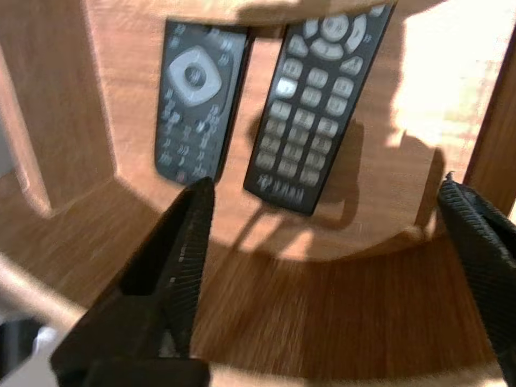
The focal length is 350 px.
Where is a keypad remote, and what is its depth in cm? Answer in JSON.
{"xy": [331, 44], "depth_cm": 17.9}
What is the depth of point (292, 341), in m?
0.20
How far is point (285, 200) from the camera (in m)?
0.23
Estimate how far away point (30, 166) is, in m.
0.20
